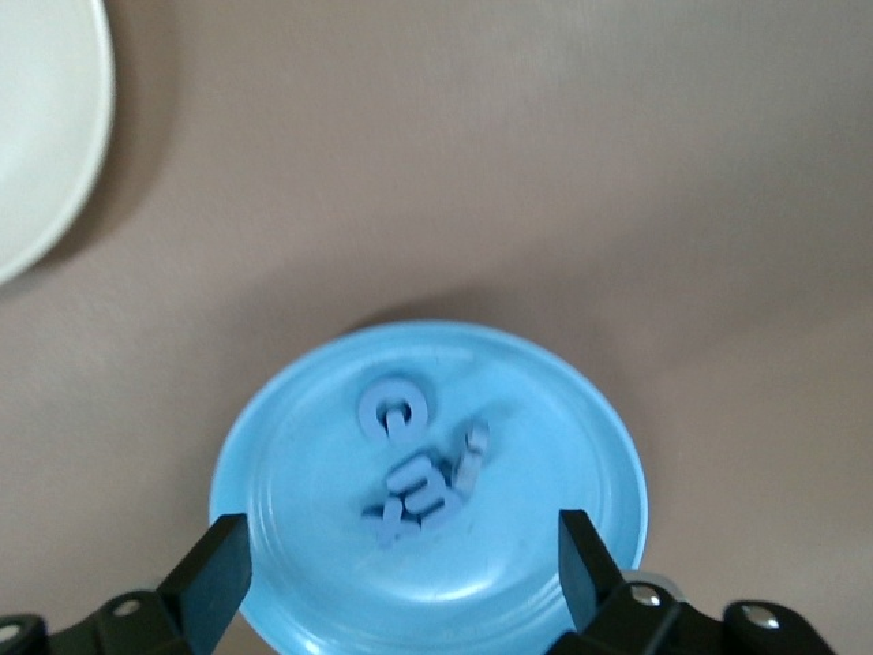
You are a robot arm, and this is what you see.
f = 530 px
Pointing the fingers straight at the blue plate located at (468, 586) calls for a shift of 2.6 centimeters right and 8.2 centimeters down.
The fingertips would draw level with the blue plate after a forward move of 9.5 centimeters.
